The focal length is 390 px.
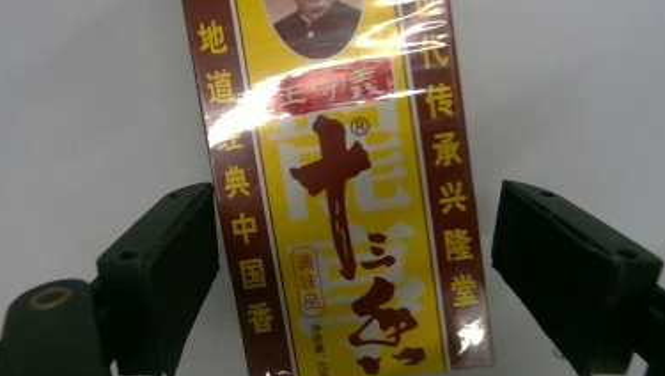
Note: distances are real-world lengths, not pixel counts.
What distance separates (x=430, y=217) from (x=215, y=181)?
0.048 metres

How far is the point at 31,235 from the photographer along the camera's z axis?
0.383ft

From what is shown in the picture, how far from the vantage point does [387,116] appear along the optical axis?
0.086m

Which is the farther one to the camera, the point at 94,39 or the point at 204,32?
the point at 94,39

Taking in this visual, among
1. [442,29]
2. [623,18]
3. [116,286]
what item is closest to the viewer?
[116,286]

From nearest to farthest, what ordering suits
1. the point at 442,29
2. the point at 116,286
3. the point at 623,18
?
the point at 116,286, the point at 442,29, the point at 623,18

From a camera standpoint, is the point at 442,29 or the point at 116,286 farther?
the point at 442,29

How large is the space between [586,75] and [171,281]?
0.386ft

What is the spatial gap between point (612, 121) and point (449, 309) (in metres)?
0.073

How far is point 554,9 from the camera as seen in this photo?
0.107 m

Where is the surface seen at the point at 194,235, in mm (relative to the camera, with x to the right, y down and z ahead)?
(-28, 10, 77)

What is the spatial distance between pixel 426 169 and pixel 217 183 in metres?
0.046

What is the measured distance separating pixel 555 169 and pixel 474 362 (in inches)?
2.37

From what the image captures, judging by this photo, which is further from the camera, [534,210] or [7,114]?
[7,114]

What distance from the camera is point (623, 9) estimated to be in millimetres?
107

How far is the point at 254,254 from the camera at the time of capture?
8.9 cm

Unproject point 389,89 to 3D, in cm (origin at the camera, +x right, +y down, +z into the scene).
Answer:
(1.2, -2.2, 8.5)

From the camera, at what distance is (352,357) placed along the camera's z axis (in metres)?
0.090

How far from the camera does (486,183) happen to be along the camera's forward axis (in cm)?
11.3

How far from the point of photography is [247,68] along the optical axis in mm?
85

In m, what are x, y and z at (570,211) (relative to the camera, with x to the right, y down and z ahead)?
(0.044, 0.004, 0.073)

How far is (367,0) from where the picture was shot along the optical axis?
8.3 cm

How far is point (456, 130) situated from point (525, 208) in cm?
2.1
